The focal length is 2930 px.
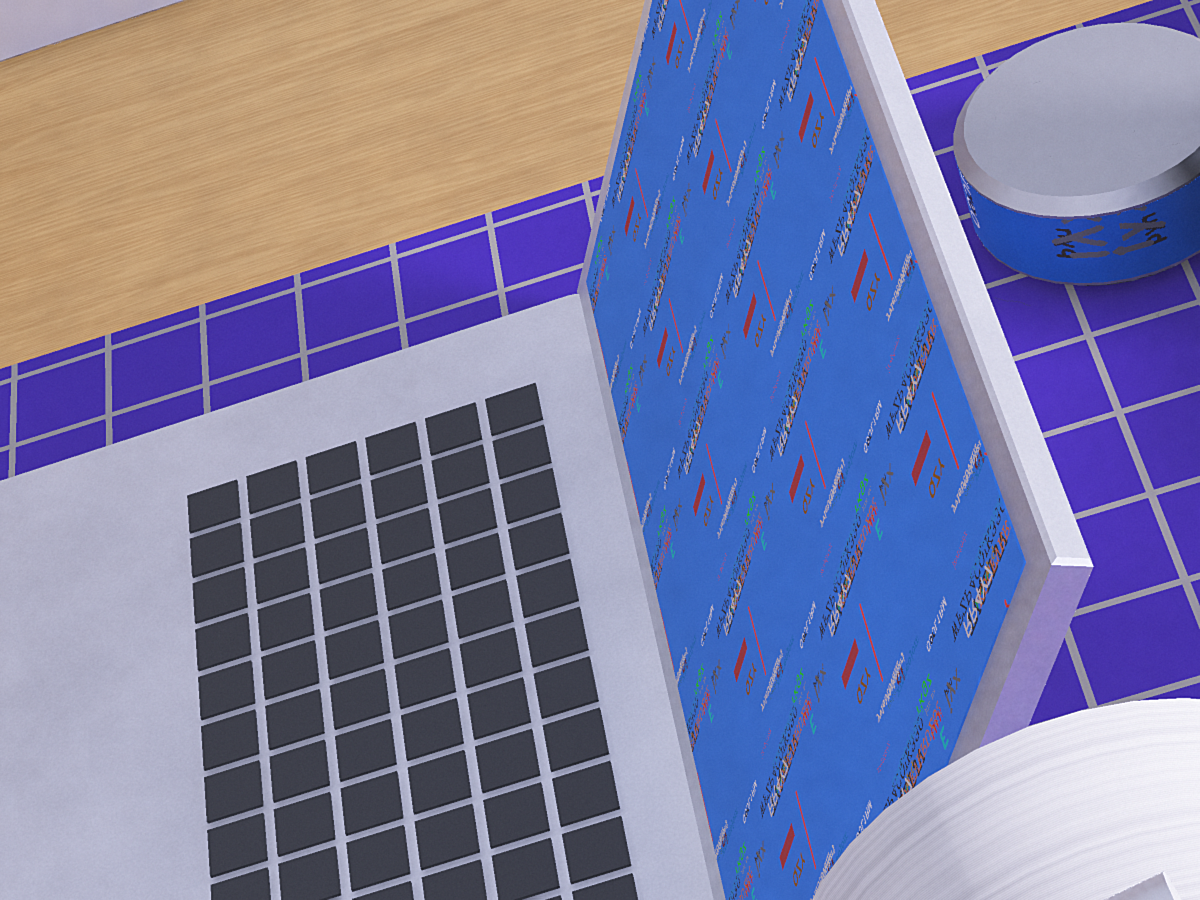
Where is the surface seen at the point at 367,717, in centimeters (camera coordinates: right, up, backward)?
(-6.3, -7.3, -79.7)

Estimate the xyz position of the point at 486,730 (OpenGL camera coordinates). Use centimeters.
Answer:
(-3.0, -7.5, -78.1)

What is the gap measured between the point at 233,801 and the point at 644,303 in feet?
0.581

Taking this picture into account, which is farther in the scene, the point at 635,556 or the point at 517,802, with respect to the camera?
the point at 635,556

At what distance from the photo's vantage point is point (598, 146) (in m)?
2.293

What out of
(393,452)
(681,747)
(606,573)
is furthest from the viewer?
(393,452)

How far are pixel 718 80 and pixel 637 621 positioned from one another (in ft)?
0.490

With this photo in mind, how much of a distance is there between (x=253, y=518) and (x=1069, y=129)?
0.869 ft

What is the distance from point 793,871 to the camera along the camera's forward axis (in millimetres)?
658

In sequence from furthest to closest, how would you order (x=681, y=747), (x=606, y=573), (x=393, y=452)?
(x=393, y=452) → (x=606, y=573) → (x=681, y=747)

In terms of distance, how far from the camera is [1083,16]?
7.323 ft

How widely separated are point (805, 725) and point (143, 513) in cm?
29.8

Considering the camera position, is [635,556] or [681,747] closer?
[681,747]

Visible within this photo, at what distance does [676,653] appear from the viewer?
765 millimetres

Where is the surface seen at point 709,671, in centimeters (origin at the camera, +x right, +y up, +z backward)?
(2.7, -5.5, -73.3)

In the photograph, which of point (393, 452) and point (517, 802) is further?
point (393, 452)

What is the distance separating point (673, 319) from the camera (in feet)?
2.570

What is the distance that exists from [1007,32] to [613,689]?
154.6 centimetres

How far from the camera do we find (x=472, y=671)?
31.41 inches

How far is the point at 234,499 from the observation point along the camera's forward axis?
2.872ft

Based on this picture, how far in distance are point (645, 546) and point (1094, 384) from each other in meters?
0.136

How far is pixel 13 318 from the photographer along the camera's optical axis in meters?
2.357

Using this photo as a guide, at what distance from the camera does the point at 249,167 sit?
7.902ft
